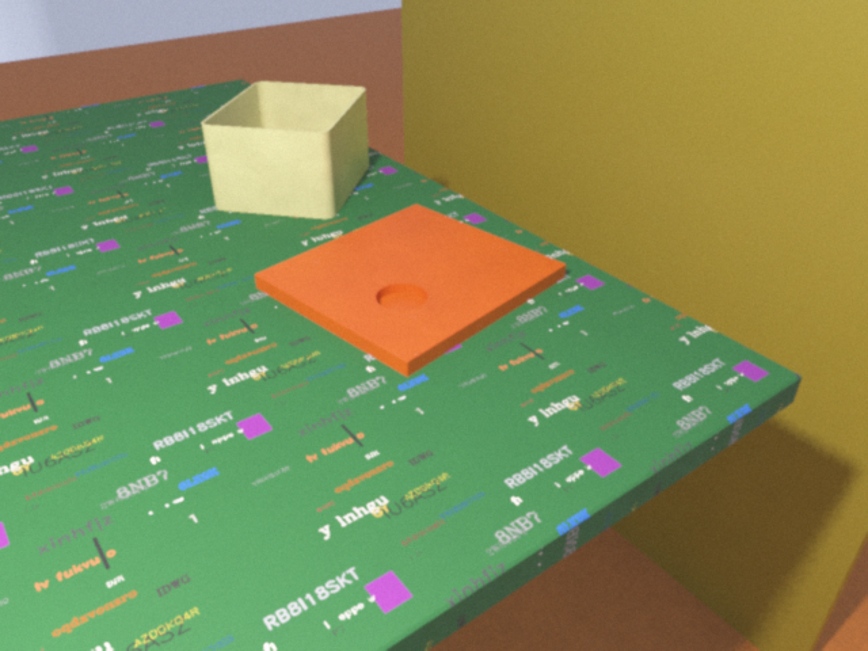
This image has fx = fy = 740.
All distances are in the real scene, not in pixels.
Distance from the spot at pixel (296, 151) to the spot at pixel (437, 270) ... 217 mm
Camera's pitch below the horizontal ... 34 deg
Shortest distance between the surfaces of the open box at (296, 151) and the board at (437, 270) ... 65 mm
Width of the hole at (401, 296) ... 46 mm
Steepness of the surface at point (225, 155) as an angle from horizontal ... 90 deg
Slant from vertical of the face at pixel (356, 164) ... 0 deg
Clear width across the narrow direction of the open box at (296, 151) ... 137 mm
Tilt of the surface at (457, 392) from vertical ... 90 deg
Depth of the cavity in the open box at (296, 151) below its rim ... 95 mm
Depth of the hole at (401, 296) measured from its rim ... 10 mm
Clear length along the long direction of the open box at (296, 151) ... 166 mm
